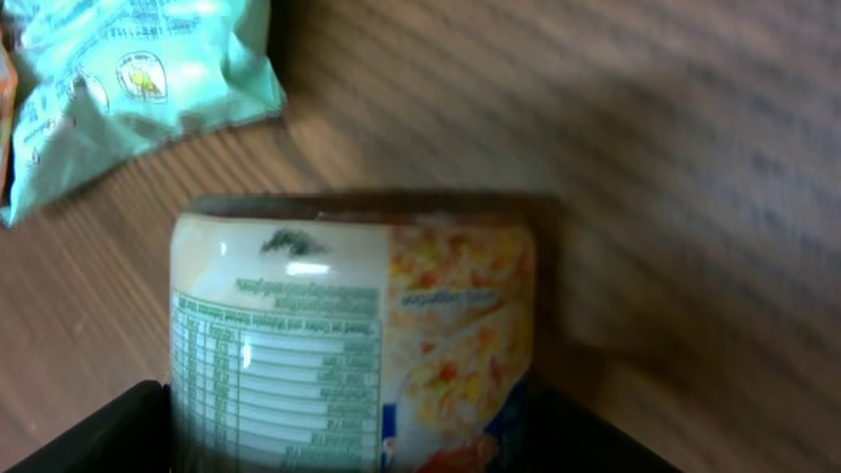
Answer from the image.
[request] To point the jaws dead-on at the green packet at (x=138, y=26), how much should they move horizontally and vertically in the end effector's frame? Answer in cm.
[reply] Left 4.8 cm, up 6.4 cm
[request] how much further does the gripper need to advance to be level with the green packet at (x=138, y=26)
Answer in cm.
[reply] Approx. 5.0 cm
